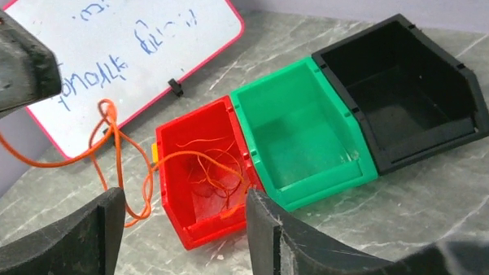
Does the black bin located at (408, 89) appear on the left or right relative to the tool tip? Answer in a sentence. With the gripper as reference, the black bin located at (408, 89) sits to the right.
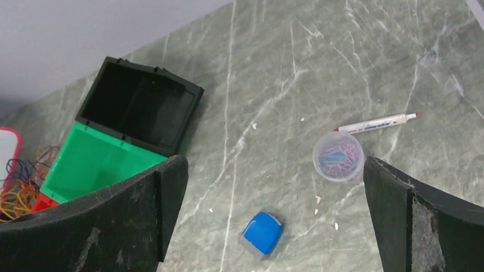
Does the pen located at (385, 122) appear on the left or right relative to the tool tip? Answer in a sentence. With the gripper as reference, the pen located at (385, 122) sits to the right.
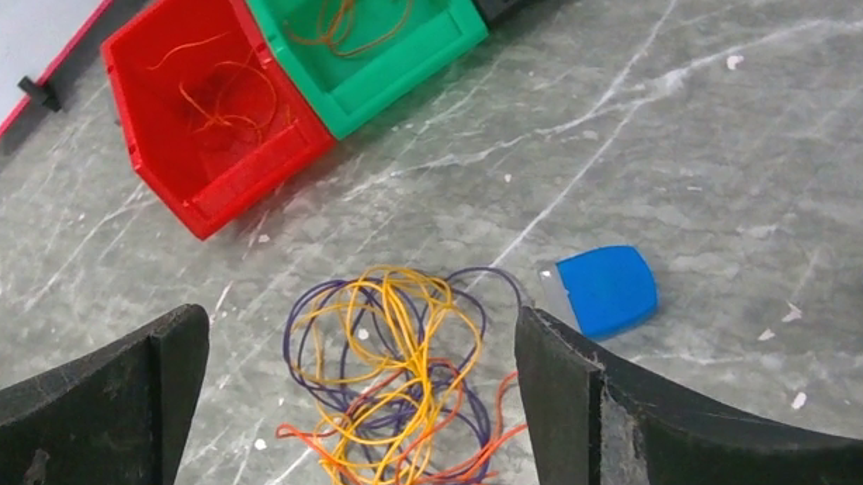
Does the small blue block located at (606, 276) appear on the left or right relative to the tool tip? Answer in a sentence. With the gripper as reference, the small blue block located at (606, 276) sits to the right.
